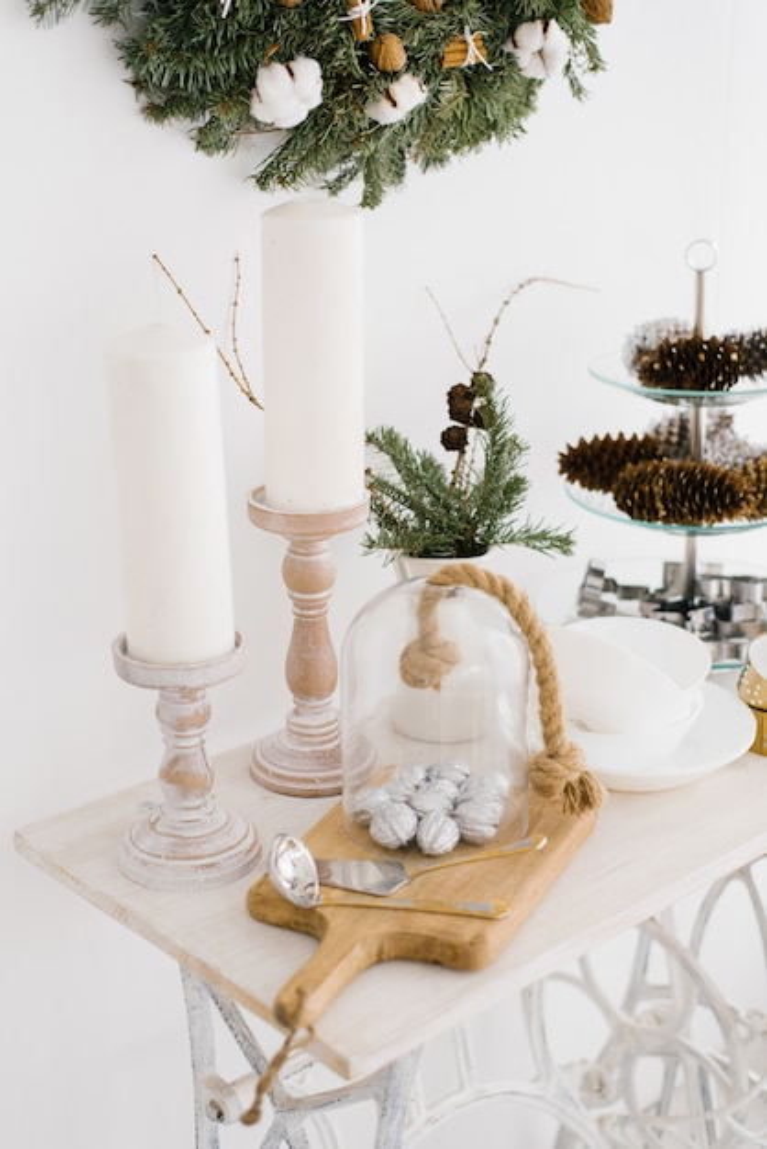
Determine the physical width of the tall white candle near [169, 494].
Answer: From the image, the width of the tall white candle near [169, 494] is estimated at 0.2 ft.
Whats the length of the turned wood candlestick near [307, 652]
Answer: The longest side of the turned wood candlestick near [307, 652] is approximately 0.6 ft.
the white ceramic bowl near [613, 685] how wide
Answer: The white ceramic bowl near [613, 685] has a width of 0.3 ft.
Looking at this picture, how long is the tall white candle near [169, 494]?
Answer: End to end, the tall white candle near [169, 494] spans about 0.6 ft.
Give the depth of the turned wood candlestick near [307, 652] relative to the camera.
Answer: Judging by eye, the turned wood candlestick near [307, 652] is 4.7 ft from the camera.
